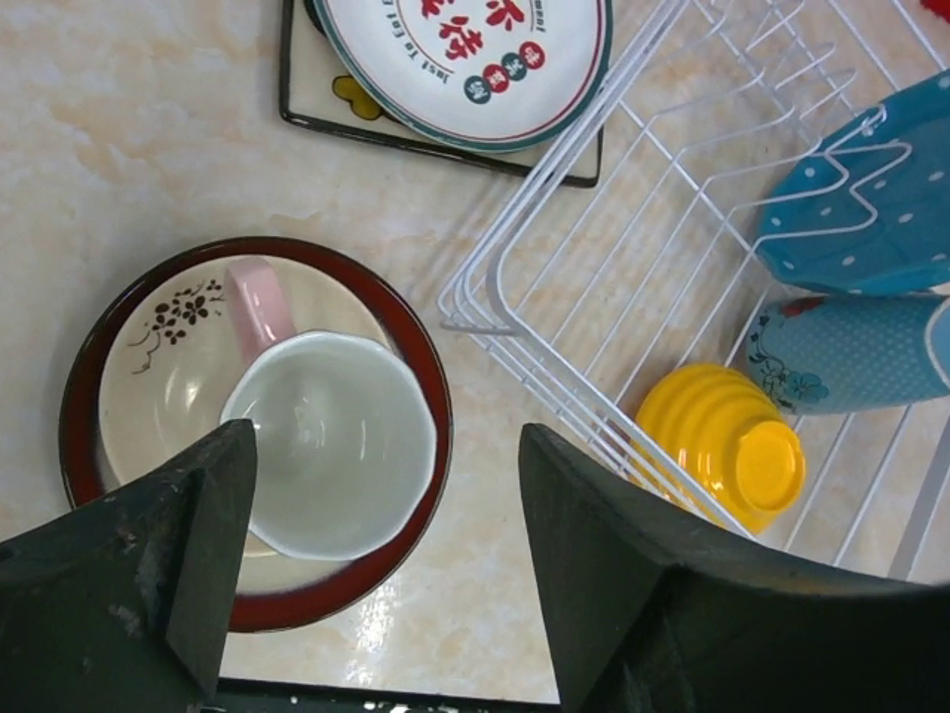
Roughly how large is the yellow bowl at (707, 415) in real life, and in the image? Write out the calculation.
Real size ≈ 10.3 cm
Edge pixels: (667, 376), (793, 502)
Apparent size = √((793 − 667)² + (502 − 376)²) = 178 px
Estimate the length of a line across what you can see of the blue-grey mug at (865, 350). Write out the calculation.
Real size ≈ 6.8 cm
Edge pixels: (862, 295), (869, 407)
Apparent size = √((869 − 862)² + (407 − 295)²) = 112 px
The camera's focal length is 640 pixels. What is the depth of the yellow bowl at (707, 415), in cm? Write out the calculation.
Distance = focal length × real size / apparent size = 640 × 10.3 / 178 = 37.0 cm
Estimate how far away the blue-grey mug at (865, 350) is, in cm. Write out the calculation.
Distance = focal length × real size / apparent size = 640 × 6.8 / 112 = 38.9 cm
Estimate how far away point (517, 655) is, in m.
0.397
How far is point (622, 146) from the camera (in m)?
0.448
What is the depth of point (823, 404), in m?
0.411
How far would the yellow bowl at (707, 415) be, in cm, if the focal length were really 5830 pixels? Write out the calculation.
Distance = focal length × real size / apparent size = 5830 × 10.3 / 178 = 337.4 cm
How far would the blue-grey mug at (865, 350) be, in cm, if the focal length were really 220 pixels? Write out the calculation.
Distance = focal length × real size / apparent size = 220 × 6.8 / 112 = 13.4 cm
